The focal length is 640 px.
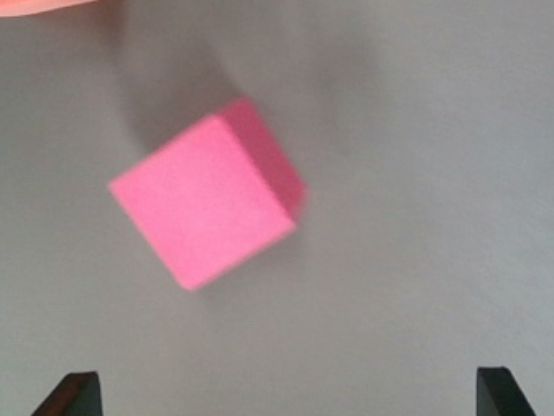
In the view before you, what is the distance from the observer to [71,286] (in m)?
0.376

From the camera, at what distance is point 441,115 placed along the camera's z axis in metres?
0.316

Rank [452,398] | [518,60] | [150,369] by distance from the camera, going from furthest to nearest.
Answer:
[150,369]
[452,398]
[518,60]

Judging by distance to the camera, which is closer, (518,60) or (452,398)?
(518,60)

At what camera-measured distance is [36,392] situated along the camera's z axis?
15.74 inches

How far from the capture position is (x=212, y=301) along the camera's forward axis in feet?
1.198

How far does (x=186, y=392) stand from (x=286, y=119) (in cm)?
17.2

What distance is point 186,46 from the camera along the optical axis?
0.324 m

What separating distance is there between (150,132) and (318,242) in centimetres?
10.7

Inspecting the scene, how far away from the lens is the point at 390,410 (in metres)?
0.368

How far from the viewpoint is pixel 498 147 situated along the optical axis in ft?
1.036

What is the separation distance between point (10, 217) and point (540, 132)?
0.952 ft

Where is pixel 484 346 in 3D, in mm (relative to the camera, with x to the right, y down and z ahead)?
(114, 76, 348)

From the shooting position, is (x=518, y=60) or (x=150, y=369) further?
(x=150, y=369)

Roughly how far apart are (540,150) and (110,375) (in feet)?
0.894

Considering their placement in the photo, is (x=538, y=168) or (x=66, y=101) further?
(x=66, y=101)

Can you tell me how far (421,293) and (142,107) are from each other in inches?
7.05

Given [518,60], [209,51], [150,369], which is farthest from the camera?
[150,369]

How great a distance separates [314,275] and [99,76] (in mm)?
156

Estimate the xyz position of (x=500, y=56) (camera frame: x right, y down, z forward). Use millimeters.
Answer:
(111, -75, 302)

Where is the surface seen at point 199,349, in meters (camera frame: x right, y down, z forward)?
(-0.043, 0.079, 0.375)

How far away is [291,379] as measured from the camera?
372 mm

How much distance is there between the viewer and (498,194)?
1.059 feet
